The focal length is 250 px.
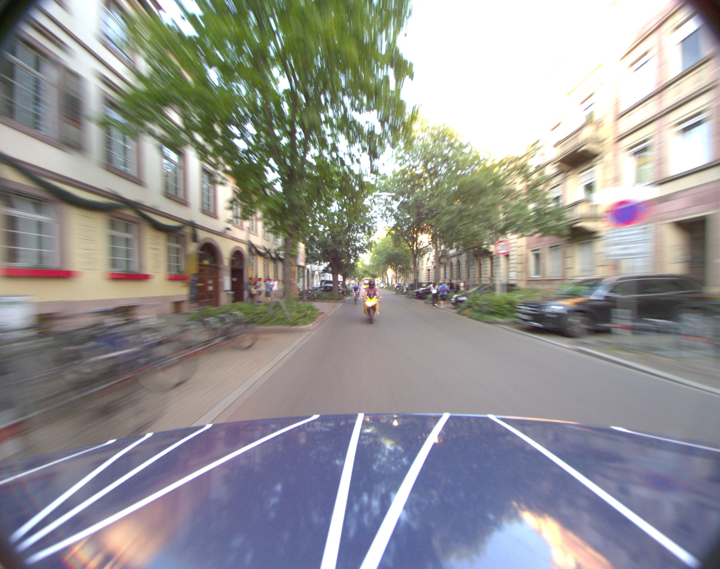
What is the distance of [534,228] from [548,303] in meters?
3.71

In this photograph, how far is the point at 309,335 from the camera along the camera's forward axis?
829 centimetres

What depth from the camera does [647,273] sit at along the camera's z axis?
10265mm

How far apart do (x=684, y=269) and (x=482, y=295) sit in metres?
6.95

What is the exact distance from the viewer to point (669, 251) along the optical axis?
9.45m

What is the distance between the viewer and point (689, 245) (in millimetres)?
9364

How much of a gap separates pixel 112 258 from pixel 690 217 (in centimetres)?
2007

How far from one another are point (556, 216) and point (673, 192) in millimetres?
4519

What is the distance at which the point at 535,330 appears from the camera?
7.23m

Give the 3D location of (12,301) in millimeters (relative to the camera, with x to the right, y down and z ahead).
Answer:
(-8413, 330, 6096)

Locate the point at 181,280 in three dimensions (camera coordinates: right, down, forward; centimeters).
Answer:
(-807, -32, 1136)

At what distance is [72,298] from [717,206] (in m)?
20.0

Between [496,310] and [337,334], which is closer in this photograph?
[337,334]

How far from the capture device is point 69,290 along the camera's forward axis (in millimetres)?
7253

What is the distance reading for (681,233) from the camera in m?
9.43

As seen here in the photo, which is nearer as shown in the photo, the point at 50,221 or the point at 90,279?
the point at 50,221

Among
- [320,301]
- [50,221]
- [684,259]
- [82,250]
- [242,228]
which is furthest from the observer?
[320,301]

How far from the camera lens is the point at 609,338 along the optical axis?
23.5 feet

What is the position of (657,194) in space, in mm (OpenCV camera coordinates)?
(11403, -3564, 9727)

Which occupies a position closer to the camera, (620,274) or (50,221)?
(50,221)

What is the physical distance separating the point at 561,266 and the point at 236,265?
2052 centimetres

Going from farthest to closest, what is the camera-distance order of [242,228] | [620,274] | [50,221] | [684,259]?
[242,228], [620,274], [684,259], [50,221]

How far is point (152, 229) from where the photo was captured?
989 cm
